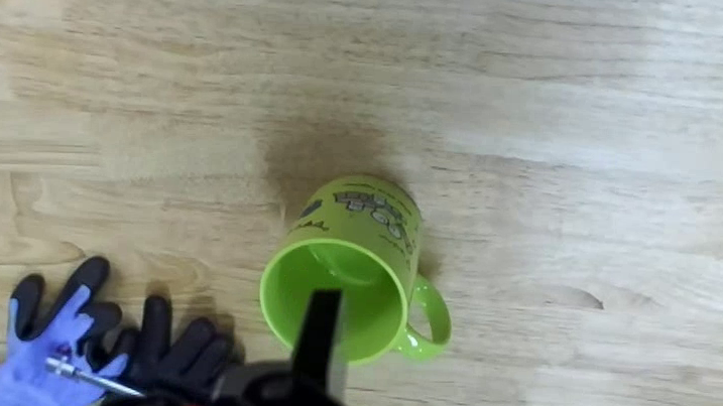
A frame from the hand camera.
I want to know how far the surface at (680, 375) is from the camera. I need it in cm. 50.3 cm
How long would a straight line from the surface at (400, 164) to the surface at (219, 280) be? I need it in cm. 16.3 cm
The surface at (400, 164) — depth? I need it in cm. 47.7 cm
What distance separates the surface at (99, 348) from the camera? I need it in cm. 55.9 cm
Guess how far the surface at (456, 48) is from the lens. I need it in cm. 44.0 cm
Give the depth of the surface at (515, 300) relative to the camera. I need it in cm. 50.2 cm
Tell me how far into the scene the surface at (219, 280) sits, measured from the camera. I need it in cm. 53.9 cm
